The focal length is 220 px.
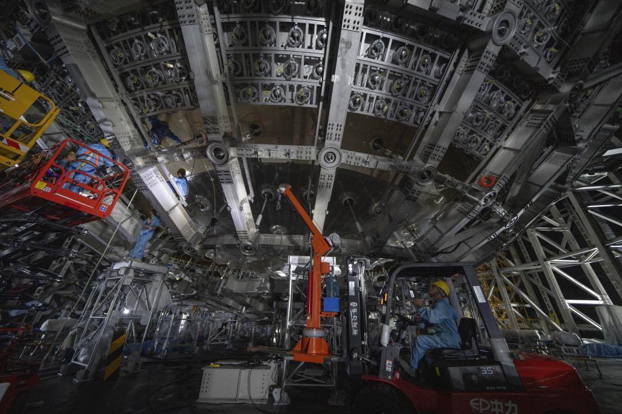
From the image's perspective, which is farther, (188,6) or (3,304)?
(3,304)

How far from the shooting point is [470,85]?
259 inches

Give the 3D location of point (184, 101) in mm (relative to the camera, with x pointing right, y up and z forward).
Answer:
(-4102, 3433, 7207)

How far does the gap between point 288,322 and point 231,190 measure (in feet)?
14.8

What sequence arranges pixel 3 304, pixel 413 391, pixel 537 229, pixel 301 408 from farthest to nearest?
pixel 537 229 → pixel 3 304 → pixel 301 408 → pixel 413 391

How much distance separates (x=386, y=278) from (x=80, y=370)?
9724 millimetres

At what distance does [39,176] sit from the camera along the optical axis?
4363mm

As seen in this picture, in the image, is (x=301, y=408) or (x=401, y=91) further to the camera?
(x=401, y=91)

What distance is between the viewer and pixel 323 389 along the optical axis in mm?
5391

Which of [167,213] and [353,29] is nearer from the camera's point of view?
[353,29]

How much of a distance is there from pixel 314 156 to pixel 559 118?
805cm

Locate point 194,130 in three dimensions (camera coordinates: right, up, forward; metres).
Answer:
(-5.31, 3.50, 10.15)

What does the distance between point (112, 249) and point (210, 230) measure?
344cm

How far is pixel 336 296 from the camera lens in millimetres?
6996

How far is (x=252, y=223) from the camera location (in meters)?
8.56

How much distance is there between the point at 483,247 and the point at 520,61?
658 cm

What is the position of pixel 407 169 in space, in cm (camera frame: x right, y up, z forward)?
(320, 125, 734)

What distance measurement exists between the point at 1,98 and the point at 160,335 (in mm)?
10467

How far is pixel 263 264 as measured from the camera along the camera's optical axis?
11867mm

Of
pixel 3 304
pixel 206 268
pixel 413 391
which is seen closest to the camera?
pixel 413 391

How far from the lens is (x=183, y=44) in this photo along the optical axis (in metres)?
6.59

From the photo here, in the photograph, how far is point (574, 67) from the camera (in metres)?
7.12

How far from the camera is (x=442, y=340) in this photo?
341cm
